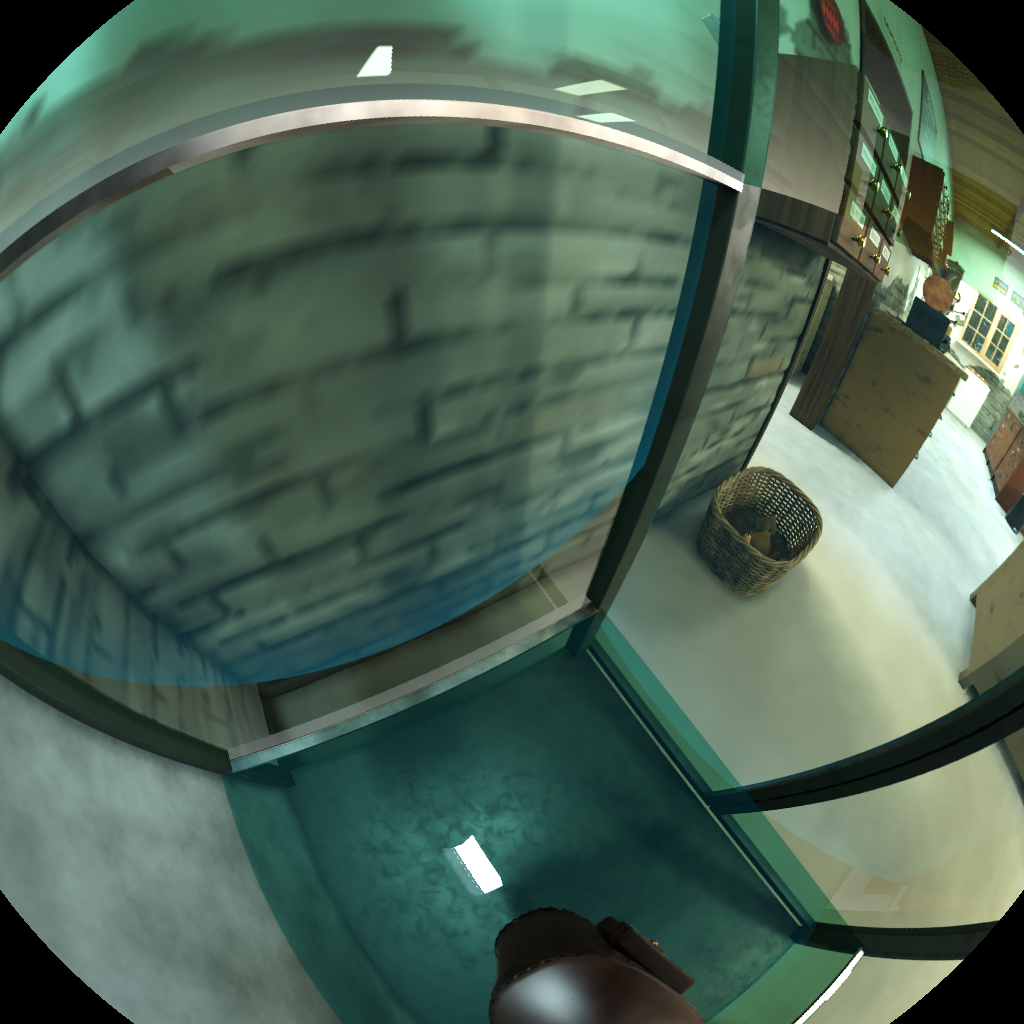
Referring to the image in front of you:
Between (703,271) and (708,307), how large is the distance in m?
0.031

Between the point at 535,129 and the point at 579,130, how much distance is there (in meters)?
0.021

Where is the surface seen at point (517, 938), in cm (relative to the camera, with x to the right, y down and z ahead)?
(0.6, 45.1, 22.3)

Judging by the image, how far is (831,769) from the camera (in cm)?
27.8

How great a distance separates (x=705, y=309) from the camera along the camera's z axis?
25.9 centimetres

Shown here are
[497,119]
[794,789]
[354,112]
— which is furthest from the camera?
[794,789]

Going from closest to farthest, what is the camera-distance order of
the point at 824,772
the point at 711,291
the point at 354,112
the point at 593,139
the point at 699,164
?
the point at 354,112, the point at 593,139, the point at 699,164, the point at 711,291, the point at 824,772

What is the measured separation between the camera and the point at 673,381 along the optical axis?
0.323 m

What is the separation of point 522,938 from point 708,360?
609 mm

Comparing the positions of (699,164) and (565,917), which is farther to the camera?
(565,917)

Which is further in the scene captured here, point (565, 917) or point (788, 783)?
point (788, 783)

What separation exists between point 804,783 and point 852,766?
0.323ft

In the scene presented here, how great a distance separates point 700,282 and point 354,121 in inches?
10.85

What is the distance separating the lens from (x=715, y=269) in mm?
232

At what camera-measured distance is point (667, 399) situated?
1.109ft

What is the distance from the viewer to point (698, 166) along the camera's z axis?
0.152 m

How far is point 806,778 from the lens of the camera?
12.30 inches

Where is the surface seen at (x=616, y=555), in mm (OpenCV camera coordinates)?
(143, 60, 511)

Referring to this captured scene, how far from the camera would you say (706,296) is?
0.826 feet

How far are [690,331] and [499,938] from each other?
2.260ft

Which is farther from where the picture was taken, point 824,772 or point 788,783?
point 788,783

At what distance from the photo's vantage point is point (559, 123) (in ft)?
0.366

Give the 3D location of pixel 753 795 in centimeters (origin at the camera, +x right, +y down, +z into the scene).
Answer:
(39.0, 45.7, 41.1)
